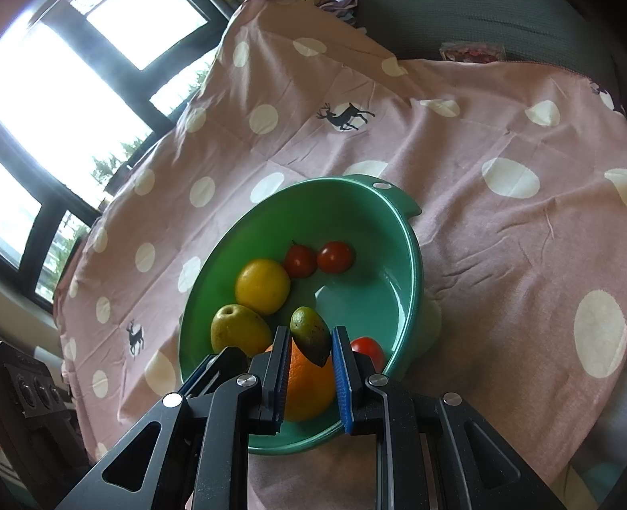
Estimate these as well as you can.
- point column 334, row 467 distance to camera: 126 mm
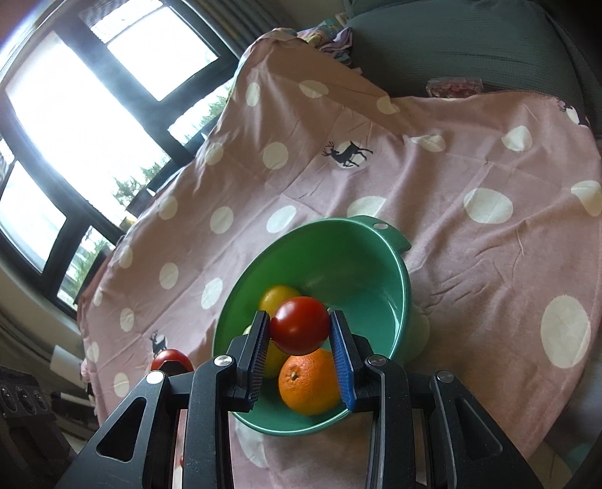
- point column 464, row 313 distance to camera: 167 mm
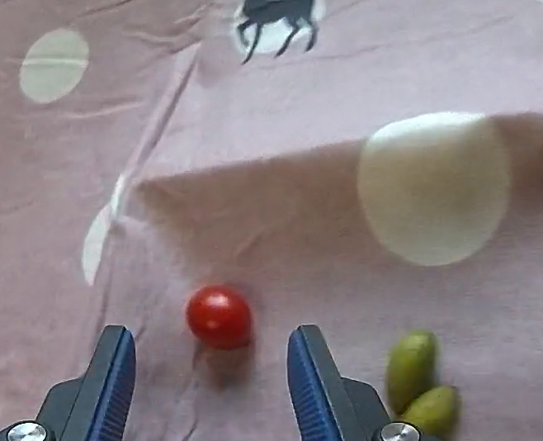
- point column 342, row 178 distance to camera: 223 mm
